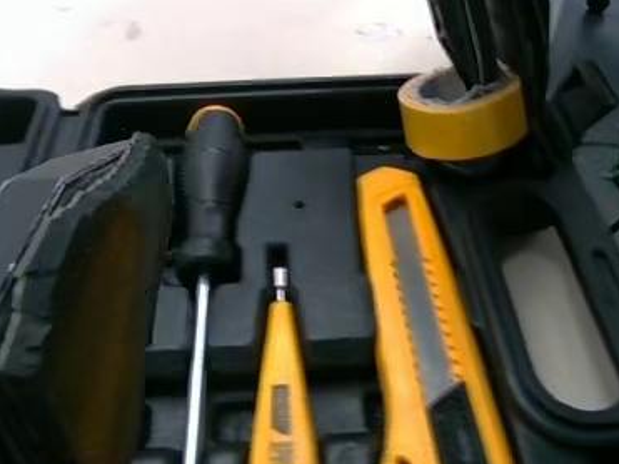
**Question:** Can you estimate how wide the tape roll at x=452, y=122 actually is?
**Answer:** 4.3 centimeters or so.

